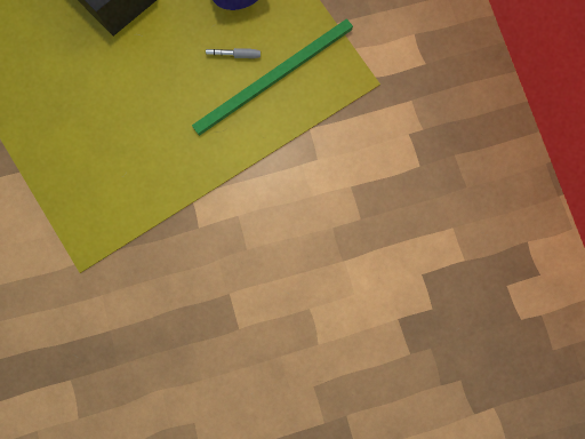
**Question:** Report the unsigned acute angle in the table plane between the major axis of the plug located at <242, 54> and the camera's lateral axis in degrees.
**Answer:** 1

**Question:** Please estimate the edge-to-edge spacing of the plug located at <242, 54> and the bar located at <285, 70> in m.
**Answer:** 0.02

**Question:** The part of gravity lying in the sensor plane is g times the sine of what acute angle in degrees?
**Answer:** 8

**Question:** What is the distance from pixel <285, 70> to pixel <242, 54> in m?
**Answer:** 0.05

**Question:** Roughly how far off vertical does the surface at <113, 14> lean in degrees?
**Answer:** 0

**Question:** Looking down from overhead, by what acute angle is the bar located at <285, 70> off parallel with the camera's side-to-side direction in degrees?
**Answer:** 37

